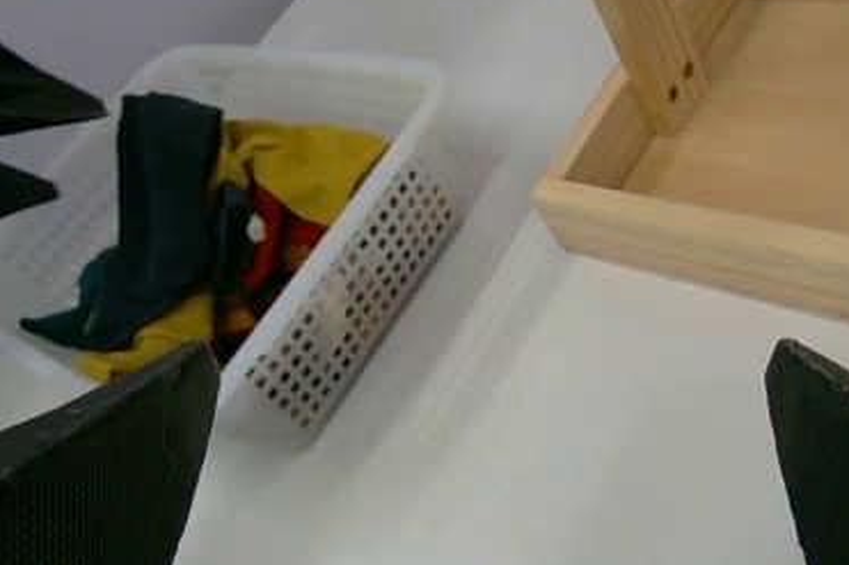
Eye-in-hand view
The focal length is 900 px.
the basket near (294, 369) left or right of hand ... left
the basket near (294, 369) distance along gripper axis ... 176 mm
